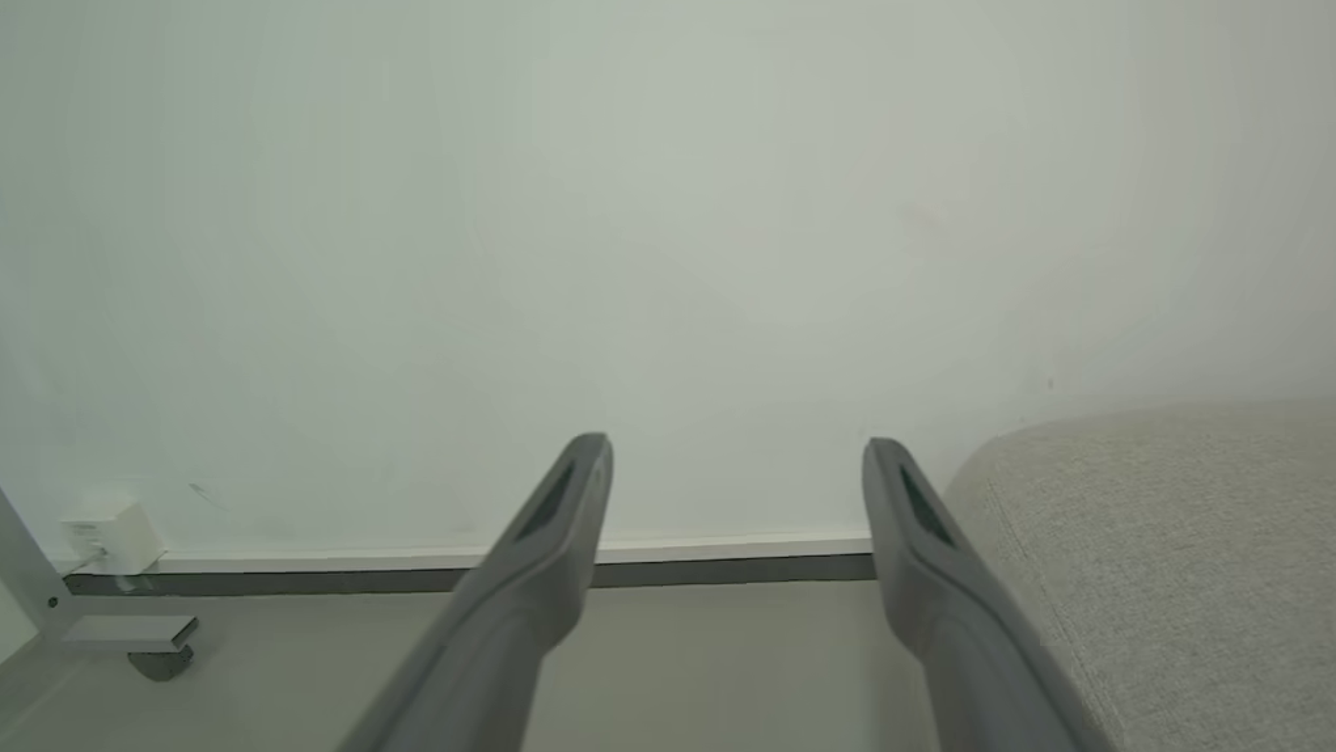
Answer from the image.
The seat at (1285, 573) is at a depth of 27 centimetres.
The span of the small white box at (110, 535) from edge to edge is 9 centimetres.
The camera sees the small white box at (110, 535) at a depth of 78 centimetres.
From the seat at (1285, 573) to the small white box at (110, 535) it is 116 centimetres.
